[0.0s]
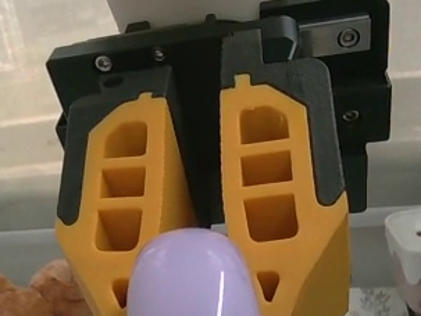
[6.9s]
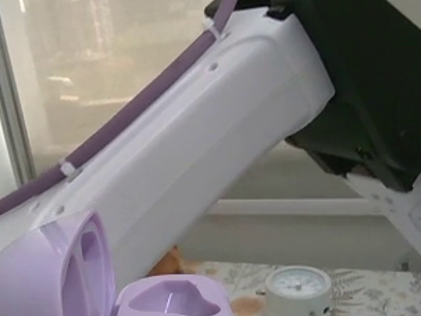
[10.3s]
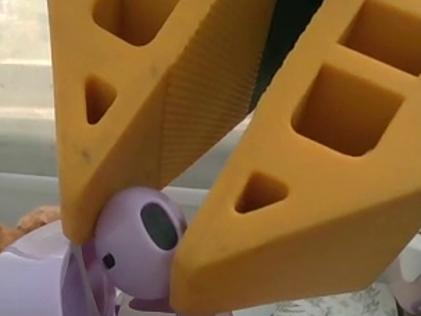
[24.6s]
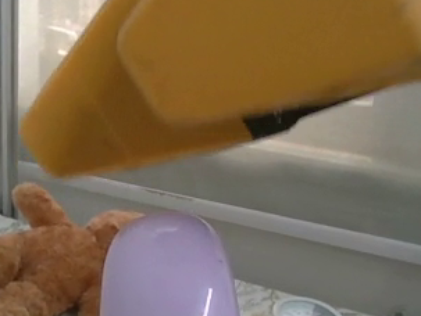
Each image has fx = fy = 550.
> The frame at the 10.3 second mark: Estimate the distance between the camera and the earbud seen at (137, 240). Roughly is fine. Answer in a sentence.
The depth is 7cm.
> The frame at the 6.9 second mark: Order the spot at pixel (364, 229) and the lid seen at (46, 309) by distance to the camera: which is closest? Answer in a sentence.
That's the lid seen at (46, 309).
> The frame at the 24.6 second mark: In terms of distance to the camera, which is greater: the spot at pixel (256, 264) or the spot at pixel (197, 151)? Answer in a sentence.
I'd go with the spot at pixel (256, 264).
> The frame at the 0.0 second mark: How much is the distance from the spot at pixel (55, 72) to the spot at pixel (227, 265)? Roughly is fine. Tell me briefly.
Roughly 10cm.
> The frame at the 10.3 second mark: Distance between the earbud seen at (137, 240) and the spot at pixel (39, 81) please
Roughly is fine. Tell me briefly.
Somewhere around 84cm.
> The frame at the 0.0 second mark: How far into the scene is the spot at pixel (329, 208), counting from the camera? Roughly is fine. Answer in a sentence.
I'd say 11cm.
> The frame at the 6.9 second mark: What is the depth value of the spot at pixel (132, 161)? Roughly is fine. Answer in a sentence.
It's about 23cm away.
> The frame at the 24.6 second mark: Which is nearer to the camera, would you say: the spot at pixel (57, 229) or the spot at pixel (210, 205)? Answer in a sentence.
The spot at pixel (57, 229) is closest.
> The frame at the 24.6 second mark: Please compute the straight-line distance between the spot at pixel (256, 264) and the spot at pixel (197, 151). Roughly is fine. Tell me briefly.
approx 73cm
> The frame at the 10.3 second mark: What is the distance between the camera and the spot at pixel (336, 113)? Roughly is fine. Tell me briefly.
About 7cm from the camera.
